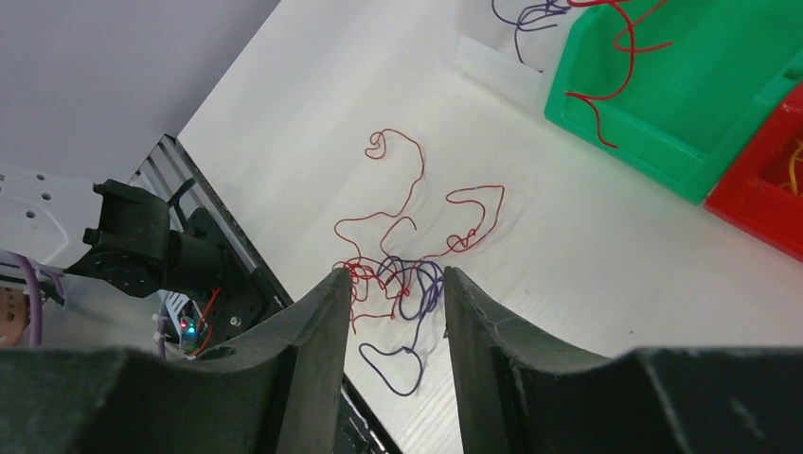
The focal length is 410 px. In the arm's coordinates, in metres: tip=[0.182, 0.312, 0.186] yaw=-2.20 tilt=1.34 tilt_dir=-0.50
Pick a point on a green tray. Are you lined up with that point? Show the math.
Green tray: at (712, 82)
Where the gripper would land if it went straight down: (516, 339)
Gap right in the picture ~ 0.158 m
Gap up in the picture ~ 0.161 m
Picture right, in the arm's axes = (cos(yaw), sin(yaw)) = (cos(-2.20), sin(-2.20)) = (-0.589, -0.808)
Picture up, in the arm's axes = (-sin(yaw), cos(yaw)) = (0.808, -0.589)
Move = gap right * picture right + gap up * picture up = 0.158 * (-0.589, -0.808) + 0.161 * (0.808, -0.589) = (0.037, -0.222) m
Target = tip + move = (0.182, 0.312) + (0.037, -0.222) = (0.219, 0.090) m
Distance to move = sqrt(0.037**2 + (-0.222)**2) = 0.225 m
Lined up (within 0.02 m)? 0.225 >= 0.02, so no
